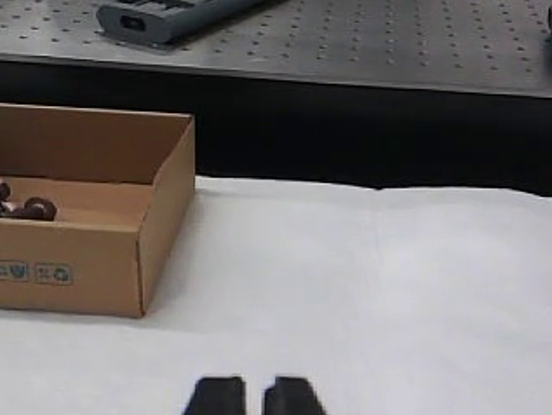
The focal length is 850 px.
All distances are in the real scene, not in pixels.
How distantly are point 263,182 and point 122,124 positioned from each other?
109 millimetres

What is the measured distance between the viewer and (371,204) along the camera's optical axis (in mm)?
558

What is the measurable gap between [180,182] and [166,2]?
196 millimetres

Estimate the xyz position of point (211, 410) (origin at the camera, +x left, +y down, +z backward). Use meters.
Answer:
(0.008, 0.026, -0.108)

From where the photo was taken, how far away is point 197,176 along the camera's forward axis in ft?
1.907

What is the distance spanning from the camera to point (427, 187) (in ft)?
2.036

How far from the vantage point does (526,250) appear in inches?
19.88

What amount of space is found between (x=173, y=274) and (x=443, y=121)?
0.764 feet

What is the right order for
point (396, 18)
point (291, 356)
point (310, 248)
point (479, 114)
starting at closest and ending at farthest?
point (291, 356) < point (310, 248) < point (479, 114) < point (396, 18)

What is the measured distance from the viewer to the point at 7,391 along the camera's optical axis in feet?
1.282

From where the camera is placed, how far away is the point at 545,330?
1.423 ft

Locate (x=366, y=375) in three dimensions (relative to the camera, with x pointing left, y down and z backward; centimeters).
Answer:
(-4.2, 7.9, -40.0)

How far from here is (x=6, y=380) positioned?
397 mm

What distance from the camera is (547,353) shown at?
0.416 metres

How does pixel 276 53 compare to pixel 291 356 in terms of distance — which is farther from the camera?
pixel 276 53

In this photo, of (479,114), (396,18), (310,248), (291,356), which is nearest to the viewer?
(291,356)

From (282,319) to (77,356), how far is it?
106 mm

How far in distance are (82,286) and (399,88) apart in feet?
0.893

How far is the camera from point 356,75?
0.598 meters

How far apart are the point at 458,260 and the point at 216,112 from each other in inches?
8.33

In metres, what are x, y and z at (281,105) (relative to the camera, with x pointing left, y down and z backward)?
(-0.004, -0.072, -0.603)

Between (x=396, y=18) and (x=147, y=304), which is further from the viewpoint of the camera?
(x=396, y=18)

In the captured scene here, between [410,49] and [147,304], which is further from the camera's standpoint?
[410,49]
